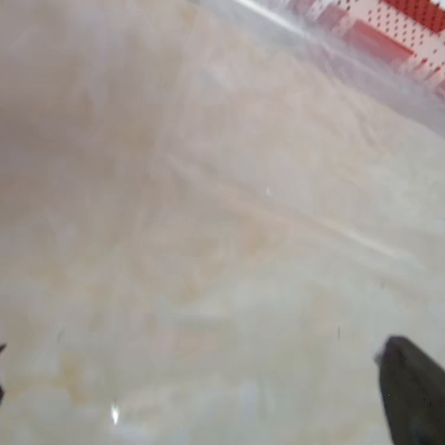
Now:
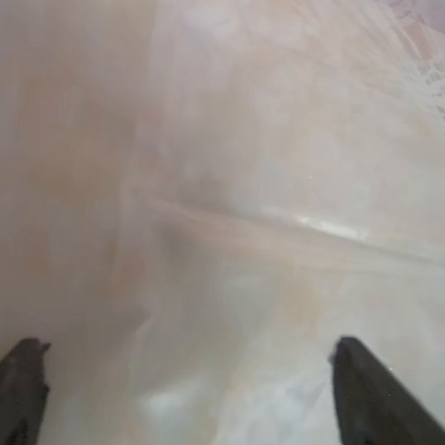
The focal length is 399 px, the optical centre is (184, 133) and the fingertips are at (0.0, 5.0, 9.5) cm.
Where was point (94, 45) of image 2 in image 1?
[148, 72]
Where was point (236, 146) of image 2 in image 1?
[225, 140]
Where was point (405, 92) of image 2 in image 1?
[347, 134]
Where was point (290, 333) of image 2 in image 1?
[248, 254]
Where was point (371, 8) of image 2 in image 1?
[327, 80]
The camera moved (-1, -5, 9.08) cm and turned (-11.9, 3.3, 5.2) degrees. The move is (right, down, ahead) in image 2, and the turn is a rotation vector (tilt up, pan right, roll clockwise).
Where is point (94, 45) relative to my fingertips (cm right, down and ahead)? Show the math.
Same point in image 1: (148, 72)
Lens distortion: small
Corrected for the turn = (148, 72) rotated by (11.9, -3.3, -5.2) degrees = (112, -13)
Disparity in y = -13 - 45 = -58 px
Pixels from centre = -13 - 133 = -146 px
Depth = (focal length * move down - pixels from centre * move ahead) / disparity = (399 * (-5) - (-146) * 9.08) / (-58) = (-1995 - (-1325.68)) / (-58) = -669.32 / (-58) = 11.5 cm
Right of the camera: about -2.6 cm
Down from the camera: about -2.4 cm
From the fingertips = (right, down, depth) - fingertips = (-2.6, -2.4, 11.5) - (0.0, 5.0, 9.5) = (-2.6, -7.4, 2.0) cm
Would the fingertips close on that exact spot? no
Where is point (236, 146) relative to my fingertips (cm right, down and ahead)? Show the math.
Same point in image 1: (225, 140)
Lens distortion: small
Corrected for the turn = (225, 140) rotated by (11.9, -3.3, -5.2) degrees = (199, 54)
Disparity in y = 54 - 146 = -92 px
Pixels from centre = 54 - 133 = -79 px
Depth = (focal length * move down - pixels from centre * move ahead) / disparity = (399 * (-5) - (-79) * 9.08) / (-92) = (-1995 - (-717.32)) / (-92) = -1277.68 / (-92) = 13.9 cm
Right of the camera = (x - centre x) * depth / focal length = (236 - 184) * 13.9 / 399 = 1.8 cm
Down from the camera = (y - centre y) * depth / focal length = (146 - 133) * 13.9 / 399 = 0.5 cm
From the fingertips = (right, down, depth) - fingertips = (1.8, 0.5, 13.9) - (0.0, 5.0, 9.5) = (1.8, -4.5, 4.4) cm
Would the fingertips close on that exact spot? no
